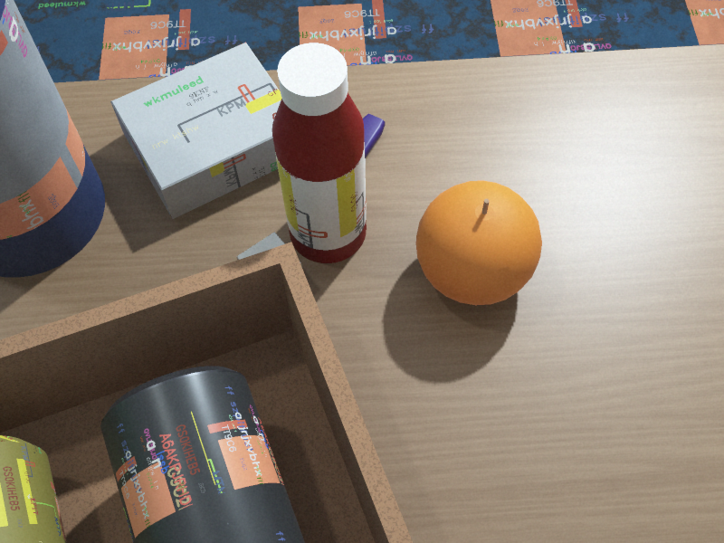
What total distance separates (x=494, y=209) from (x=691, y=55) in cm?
21.4

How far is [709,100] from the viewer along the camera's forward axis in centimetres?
53.8

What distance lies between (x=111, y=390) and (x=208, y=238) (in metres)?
0.101

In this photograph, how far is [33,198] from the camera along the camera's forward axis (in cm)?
43.9

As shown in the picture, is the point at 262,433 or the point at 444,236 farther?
the point at 444,236

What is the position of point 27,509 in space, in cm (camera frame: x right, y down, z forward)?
(-13.9, 9.8, 36.7)

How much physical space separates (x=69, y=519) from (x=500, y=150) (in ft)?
1.010

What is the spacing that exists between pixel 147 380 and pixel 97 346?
0.177 ft

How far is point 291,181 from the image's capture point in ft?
1.397

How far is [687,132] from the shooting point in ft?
1.728

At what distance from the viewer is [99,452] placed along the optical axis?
43.6 cm

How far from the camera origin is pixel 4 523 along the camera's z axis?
35.6 cm

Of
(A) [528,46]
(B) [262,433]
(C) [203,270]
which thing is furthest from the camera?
(A) [528,46]

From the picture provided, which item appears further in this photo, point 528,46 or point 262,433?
point 528,46

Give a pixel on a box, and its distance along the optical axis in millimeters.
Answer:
(204,128), 495 millimeters

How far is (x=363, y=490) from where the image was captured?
1.242ft

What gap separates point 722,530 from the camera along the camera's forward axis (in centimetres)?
41.6

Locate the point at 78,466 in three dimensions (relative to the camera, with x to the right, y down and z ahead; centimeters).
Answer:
(-13.9, 9.5, 43.3)
